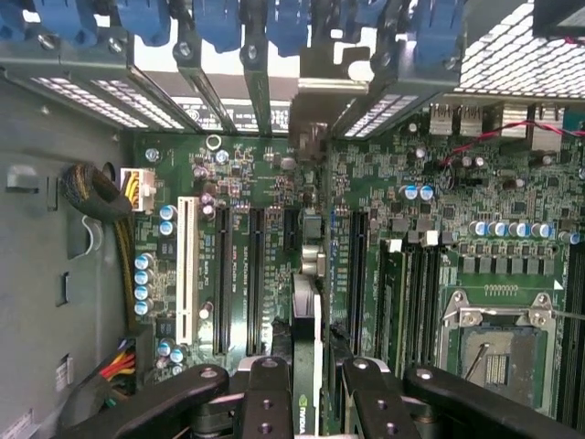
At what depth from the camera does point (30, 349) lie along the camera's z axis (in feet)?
0.46

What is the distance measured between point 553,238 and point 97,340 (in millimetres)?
280

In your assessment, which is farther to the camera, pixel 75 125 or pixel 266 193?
pixel 266 193

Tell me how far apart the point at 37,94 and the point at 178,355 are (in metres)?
0.15

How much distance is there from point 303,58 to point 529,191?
191 mm

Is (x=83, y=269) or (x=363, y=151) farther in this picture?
(x=363, y=151)

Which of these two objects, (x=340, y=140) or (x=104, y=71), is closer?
(x=104, y=71)

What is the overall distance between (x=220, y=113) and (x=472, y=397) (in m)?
0.15

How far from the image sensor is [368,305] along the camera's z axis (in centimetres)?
22.6

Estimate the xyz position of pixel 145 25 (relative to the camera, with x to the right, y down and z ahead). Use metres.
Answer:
(-0.040, -0.054, 0.097)

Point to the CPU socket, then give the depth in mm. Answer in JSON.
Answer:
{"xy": [498, 351], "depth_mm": 230}

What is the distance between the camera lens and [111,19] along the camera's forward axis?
103 mm

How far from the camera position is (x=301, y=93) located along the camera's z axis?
136 mm

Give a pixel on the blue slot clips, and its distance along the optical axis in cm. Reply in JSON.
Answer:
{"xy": [220, 18], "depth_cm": 9.5}

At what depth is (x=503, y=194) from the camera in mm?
226

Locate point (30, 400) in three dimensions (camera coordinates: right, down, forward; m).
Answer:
(-0.104, 0.070, 0.141)

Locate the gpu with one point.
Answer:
(310,303)

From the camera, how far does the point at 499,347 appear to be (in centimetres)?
22.9

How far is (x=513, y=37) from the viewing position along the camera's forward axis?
0.12 meters

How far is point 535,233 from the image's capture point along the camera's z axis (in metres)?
0.23
